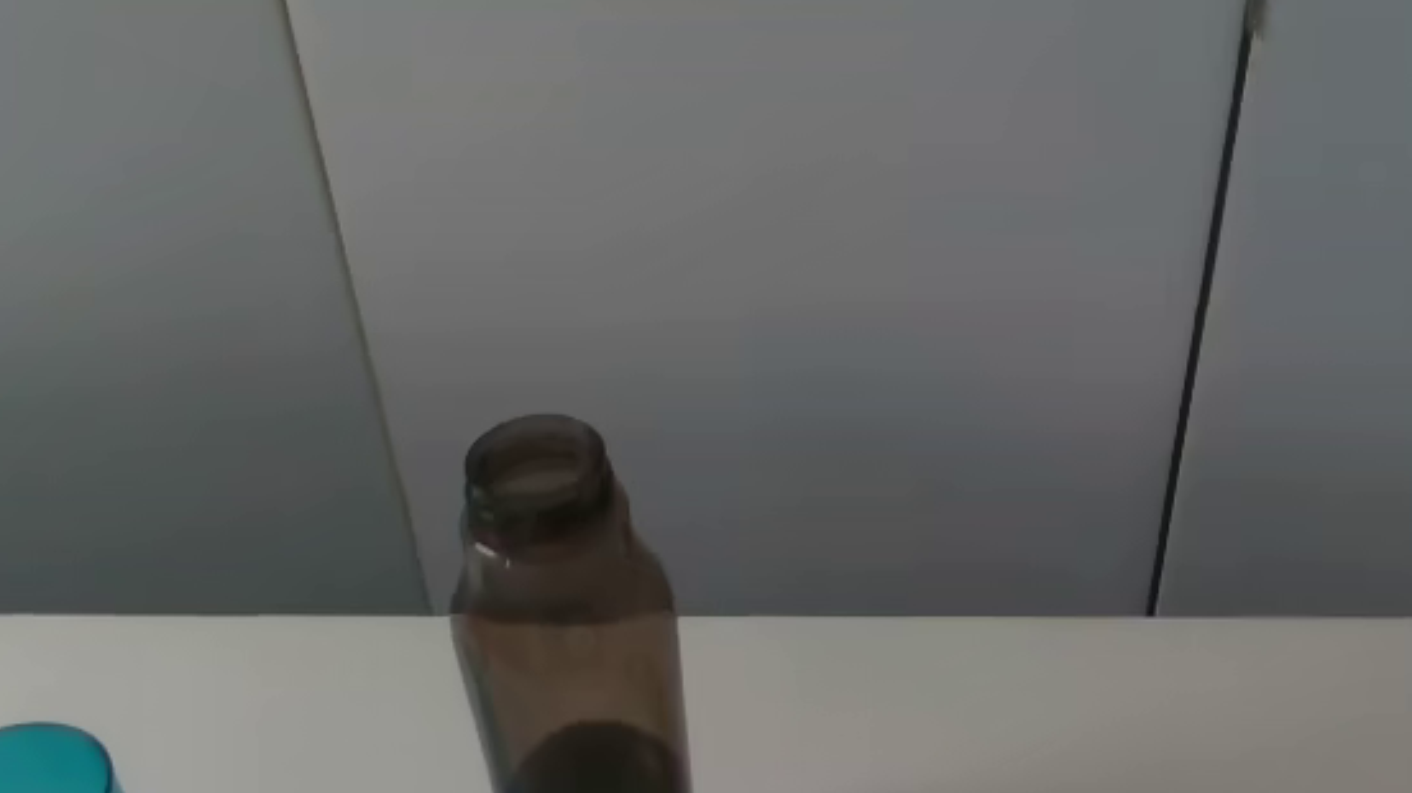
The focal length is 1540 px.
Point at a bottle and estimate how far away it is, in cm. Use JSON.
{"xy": [564, 604], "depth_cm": 41.6}
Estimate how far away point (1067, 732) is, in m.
0.62
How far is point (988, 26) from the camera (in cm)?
63.6
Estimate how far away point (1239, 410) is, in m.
0.76
